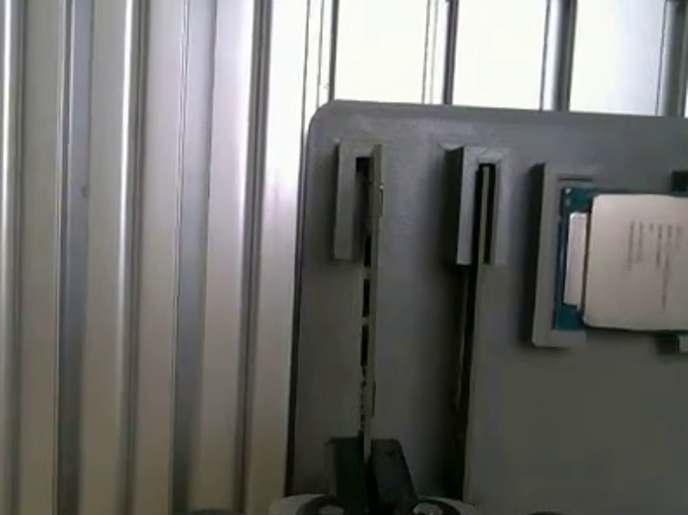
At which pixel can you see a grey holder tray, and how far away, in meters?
(413, 292), 0.224 meters

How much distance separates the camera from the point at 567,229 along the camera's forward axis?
0.214 metres

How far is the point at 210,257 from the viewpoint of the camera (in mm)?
227

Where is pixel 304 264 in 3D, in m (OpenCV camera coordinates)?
(-0.013, 0.002, 0.226)

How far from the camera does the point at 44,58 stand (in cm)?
22.0

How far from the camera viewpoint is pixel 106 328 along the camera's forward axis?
22.6 cm

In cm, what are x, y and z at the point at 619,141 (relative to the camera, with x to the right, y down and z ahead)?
(8.9, -3.8, 22.6)

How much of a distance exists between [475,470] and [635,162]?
0.373 ft

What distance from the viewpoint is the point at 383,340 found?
0.224 m

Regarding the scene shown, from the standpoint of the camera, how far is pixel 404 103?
0.222 m

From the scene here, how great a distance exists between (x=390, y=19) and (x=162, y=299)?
12.0 cm

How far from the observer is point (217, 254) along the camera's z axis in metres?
0.227

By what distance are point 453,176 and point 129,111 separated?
0.108 metres

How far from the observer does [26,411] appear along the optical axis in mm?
224

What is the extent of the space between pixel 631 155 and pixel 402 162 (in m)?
0.075

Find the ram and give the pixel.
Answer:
(366, 351)

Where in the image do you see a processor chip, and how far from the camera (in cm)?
(638, 262), 21.4 cm
